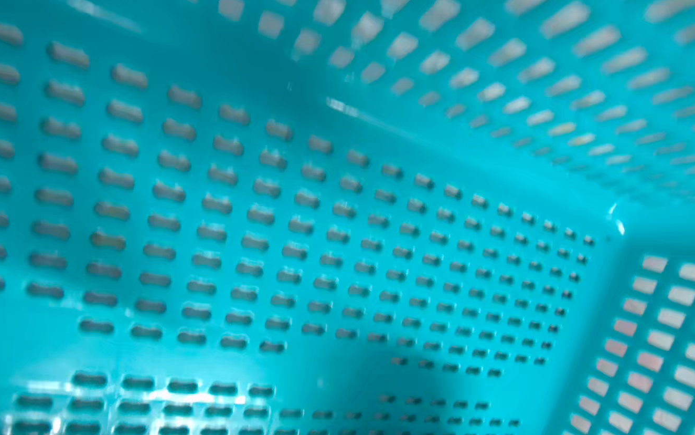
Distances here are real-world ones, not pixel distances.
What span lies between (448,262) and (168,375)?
0.122m

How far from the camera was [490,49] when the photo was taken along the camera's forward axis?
10.9 cm

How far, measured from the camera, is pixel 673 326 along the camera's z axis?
182mm

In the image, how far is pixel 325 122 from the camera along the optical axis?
5.00 inches

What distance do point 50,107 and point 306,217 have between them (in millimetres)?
80

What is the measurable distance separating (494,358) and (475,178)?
8.9 cm

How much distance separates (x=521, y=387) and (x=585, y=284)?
0.203 ft

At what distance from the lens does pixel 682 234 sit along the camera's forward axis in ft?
0.614

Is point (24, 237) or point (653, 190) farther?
point (653, 190)

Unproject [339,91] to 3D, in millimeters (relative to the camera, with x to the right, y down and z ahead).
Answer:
(-4, -38, 127)

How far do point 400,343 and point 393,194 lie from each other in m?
0.064

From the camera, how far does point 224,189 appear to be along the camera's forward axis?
0.115 metres

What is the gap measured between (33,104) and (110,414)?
94 millimetres

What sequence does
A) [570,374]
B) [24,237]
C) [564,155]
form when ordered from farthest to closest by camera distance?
[570,374] > [564,155] > [24,237]

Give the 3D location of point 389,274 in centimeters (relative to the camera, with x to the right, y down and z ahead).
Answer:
(1.7, 2.3, 14.9)

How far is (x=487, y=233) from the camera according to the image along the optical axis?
0.548ft

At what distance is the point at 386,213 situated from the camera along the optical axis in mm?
143

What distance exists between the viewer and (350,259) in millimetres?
139

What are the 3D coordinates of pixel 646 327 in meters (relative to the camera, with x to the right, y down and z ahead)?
(0.146, 0.052, 0.188)

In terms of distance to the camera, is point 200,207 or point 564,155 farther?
point 564,155

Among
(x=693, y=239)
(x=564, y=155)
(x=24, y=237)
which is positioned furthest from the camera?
(x=693, y=239)

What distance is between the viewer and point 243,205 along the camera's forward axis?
0.388 feet

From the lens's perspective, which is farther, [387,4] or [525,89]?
[525,89]
